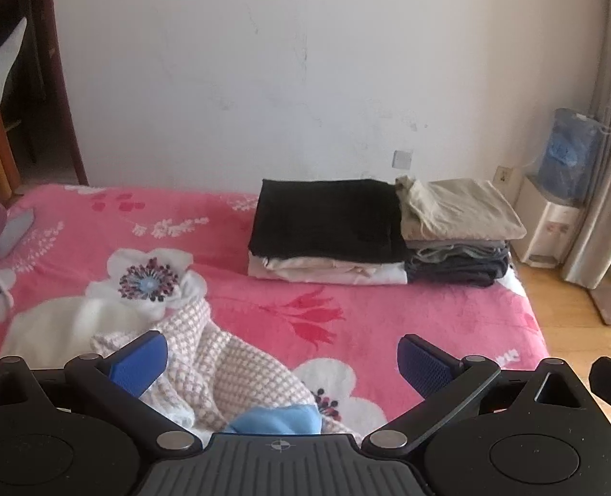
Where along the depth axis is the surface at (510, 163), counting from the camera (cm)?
around 140.6 cm
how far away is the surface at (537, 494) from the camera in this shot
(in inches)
around 1.6 in
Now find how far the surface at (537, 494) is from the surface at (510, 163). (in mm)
around 1683 mm
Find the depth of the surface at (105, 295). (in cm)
around 59.0 cm
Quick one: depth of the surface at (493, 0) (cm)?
around 98.2 cm
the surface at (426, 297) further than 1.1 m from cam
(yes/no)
no
